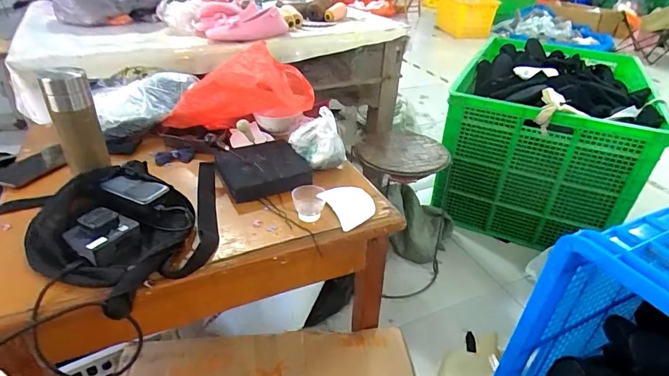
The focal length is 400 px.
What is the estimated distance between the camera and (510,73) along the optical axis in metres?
1.632

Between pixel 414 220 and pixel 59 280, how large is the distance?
42.07 inches

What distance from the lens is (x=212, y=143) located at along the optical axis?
0.745m

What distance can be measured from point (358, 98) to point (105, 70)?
28.58 inches

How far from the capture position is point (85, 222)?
0.574m

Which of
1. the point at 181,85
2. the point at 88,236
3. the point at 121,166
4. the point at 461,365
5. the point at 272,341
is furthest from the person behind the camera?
the point at 461,365

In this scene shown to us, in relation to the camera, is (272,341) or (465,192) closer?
(272,341)

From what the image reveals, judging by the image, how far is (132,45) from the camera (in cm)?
105.5

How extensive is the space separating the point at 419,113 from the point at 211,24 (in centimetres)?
164.7

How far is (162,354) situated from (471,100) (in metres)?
1.138

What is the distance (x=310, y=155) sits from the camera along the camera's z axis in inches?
29.99

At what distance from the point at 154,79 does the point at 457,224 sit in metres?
1.209

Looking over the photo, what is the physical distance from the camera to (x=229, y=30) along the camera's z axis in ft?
3.348

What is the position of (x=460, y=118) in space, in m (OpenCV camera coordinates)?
(0.422, -0.234, 1.354)

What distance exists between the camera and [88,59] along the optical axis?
3.306ft

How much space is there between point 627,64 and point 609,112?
79.8cm

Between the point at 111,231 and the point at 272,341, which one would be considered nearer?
the point at 111,231

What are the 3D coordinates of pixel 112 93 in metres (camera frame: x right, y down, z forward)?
(-0.510, -0.217, 0.929)

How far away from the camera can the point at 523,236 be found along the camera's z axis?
1.510 m

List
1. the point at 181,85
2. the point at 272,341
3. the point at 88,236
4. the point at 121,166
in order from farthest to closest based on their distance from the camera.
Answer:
the point at 181,85
the point at 272,341
the point at 121,166
the point at 88,236

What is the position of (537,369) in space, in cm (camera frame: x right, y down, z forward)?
(37.0, 33.1, 73.5)

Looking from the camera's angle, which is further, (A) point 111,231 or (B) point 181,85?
(B) point 181,85

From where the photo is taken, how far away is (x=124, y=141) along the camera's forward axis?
0.854 meters
